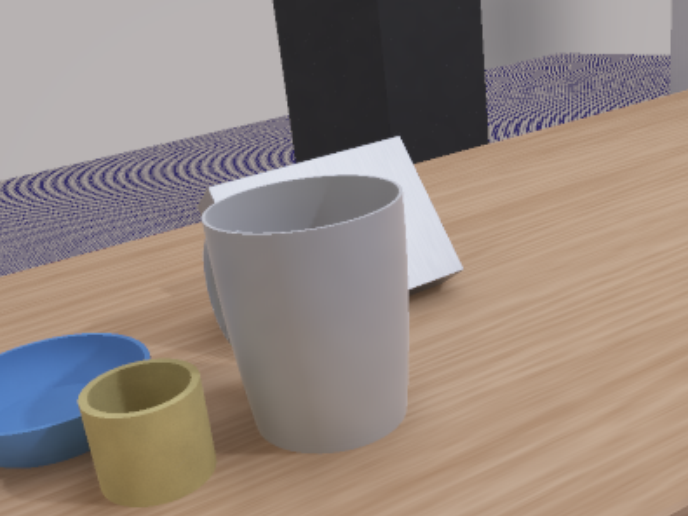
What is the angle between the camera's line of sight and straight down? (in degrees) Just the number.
71
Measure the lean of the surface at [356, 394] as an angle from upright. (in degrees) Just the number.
6
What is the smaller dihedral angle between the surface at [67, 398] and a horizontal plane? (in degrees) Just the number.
0
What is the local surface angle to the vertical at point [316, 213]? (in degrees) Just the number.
2
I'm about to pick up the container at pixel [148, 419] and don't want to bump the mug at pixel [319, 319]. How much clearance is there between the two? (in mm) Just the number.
21
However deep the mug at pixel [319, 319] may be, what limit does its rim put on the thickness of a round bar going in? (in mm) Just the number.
96
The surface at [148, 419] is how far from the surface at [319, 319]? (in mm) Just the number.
89
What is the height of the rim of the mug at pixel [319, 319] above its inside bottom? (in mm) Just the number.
114
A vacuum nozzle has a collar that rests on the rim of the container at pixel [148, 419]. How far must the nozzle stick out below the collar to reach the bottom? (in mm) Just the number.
43
